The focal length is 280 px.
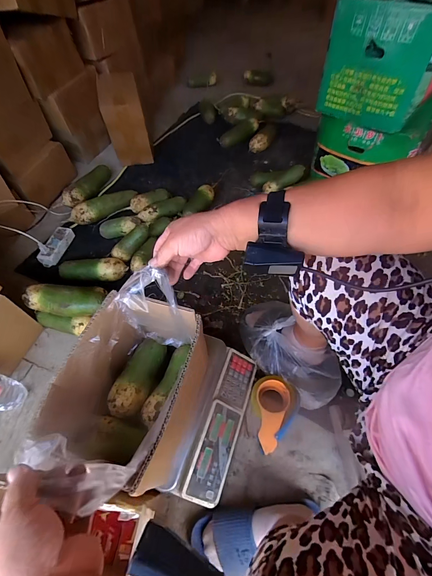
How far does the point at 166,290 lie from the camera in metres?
0.418

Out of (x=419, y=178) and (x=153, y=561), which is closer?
(x=153, y=561)

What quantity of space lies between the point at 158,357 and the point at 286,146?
0.983m

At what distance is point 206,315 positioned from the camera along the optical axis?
817 millimetres

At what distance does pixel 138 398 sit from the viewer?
48.8 centimetres

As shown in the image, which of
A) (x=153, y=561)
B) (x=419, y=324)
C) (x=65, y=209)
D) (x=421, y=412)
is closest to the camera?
(x=153, y=561)

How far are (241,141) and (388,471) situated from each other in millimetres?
1124

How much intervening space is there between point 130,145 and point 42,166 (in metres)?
0.312

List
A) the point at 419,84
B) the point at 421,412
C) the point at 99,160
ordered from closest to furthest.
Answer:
1. the point at 421,412
2. the point at 419,84
3. the point at 99,160

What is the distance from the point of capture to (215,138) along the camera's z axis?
43.75 inches

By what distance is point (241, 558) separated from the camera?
51.0cm

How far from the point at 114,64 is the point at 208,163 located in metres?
0.442

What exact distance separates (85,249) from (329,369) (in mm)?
823

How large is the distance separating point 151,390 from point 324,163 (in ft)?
3.075

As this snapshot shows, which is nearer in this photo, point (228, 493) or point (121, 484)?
point (121, 484)

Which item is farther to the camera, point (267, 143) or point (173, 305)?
point (267, 143)

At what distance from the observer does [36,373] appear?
2.421 ft

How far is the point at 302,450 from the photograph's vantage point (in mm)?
643

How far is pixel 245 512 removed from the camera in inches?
21.85

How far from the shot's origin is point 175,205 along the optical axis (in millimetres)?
968

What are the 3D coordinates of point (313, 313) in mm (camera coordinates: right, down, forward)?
(149, 39, 423)

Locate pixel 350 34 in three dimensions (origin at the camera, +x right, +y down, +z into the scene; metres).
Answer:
(0.329, -0.624, 0.668)

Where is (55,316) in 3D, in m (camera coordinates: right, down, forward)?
(-0.424, 0.075, 0.739)
